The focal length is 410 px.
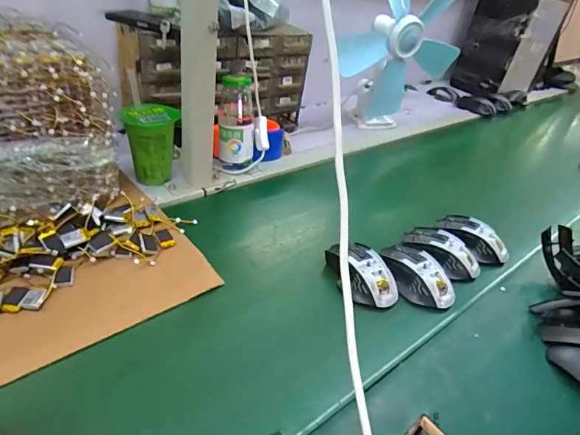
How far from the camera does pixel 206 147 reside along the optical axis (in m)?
0.681

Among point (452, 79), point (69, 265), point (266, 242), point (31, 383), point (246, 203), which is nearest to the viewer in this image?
point (31, 383)

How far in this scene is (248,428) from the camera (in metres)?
0.377

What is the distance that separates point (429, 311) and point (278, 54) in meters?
0.582

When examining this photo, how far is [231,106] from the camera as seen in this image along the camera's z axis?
0.750 meters

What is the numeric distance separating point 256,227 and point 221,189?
0.125 meters

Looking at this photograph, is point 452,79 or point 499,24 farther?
point 452,79

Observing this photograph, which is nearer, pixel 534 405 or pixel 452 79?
pixel 534 405

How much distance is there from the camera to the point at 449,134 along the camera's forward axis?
52.53 inches

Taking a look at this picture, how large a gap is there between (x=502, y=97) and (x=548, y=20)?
1.103 ft

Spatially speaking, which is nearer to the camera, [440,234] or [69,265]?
[69,265]

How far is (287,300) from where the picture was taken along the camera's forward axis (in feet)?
1.750

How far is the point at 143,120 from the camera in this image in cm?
64.0

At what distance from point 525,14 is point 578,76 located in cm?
100.3

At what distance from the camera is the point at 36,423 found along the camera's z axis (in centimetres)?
33.1

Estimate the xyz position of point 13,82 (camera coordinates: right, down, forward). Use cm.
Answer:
(-32.8, -16.0, 47.9)

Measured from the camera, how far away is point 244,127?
28.92 inches

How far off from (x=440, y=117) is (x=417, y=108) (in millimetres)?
89

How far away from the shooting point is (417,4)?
35.69 inches

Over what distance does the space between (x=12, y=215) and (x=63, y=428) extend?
1.079 ft

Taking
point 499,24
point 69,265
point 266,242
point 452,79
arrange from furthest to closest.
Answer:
point 452,79
point 499,24
point 266,242
point 69,265

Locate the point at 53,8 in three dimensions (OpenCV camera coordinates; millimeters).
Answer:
(-392, -346, 669)

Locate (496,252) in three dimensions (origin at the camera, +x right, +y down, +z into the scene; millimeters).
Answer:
(325, 55, 654)
